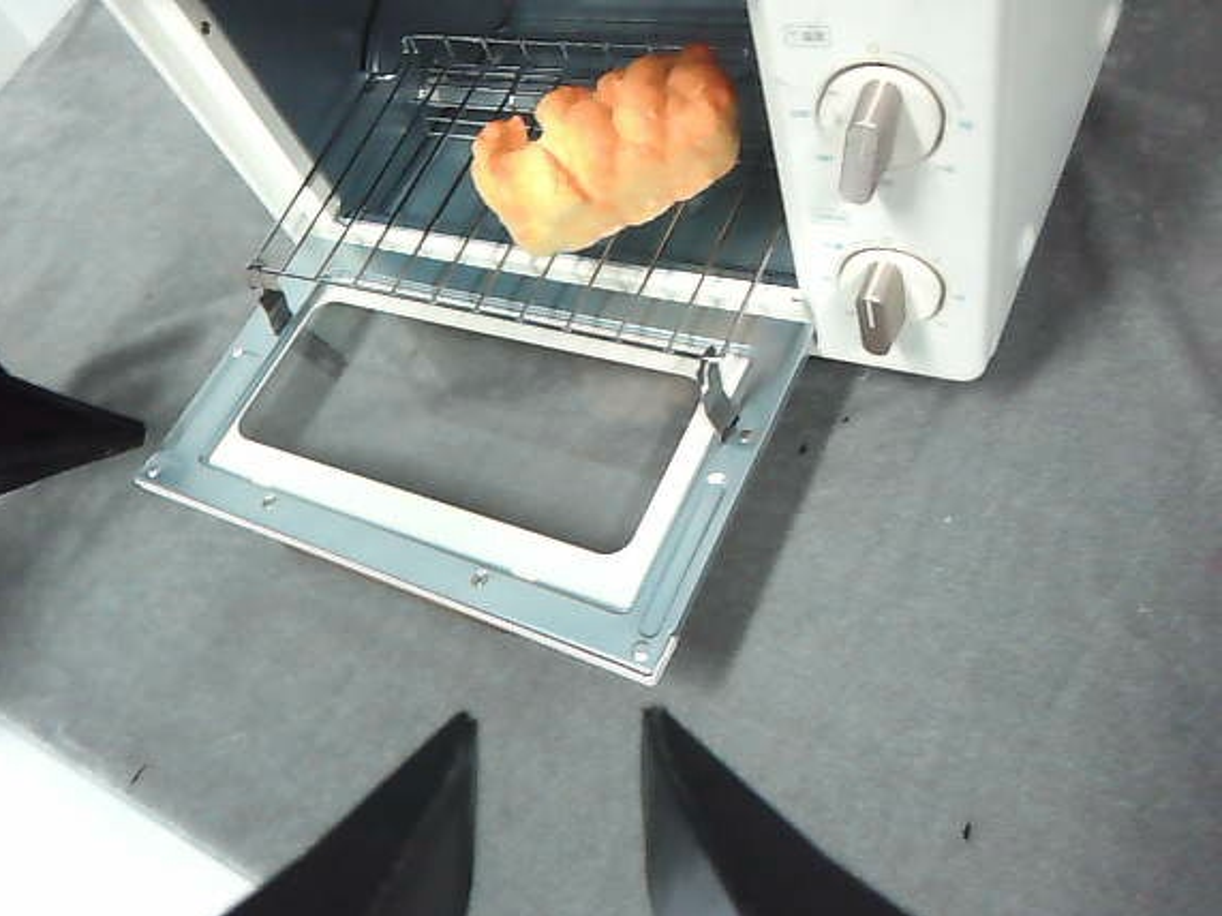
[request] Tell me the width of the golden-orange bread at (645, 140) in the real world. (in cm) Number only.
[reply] 5.4
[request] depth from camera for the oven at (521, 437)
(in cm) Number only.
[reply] 46.8
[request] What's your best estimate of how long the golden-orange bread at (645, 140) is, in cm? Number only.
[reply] 10.1
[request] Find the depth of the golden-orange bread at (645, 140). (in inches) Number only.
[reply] 14.3
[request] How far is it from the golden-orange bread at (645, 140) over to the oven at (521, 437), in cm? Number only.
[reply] 15.5
